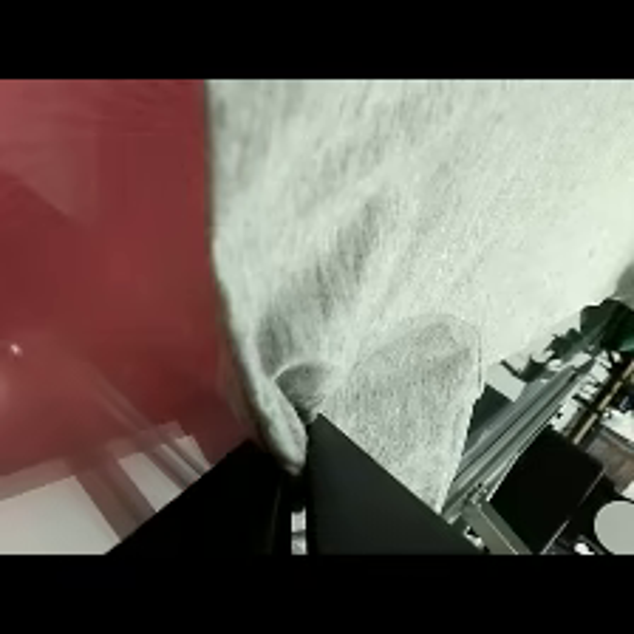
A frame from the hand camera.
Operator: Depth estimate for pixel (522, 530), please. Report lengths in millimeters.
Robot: 699 mm
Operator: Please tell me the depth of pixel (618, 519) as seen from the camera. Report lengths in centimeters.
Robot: 65.7 cm
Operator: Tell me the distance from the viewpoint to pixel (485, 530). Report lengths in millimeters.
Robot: 552 mm
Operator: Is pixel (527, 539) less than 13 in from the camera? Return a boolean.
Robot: False
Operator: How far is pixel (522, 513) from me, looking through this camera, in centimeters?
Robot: 70.0 cm
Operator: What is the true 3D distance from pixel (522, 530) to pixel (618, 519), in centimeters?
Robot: 9.2 cm
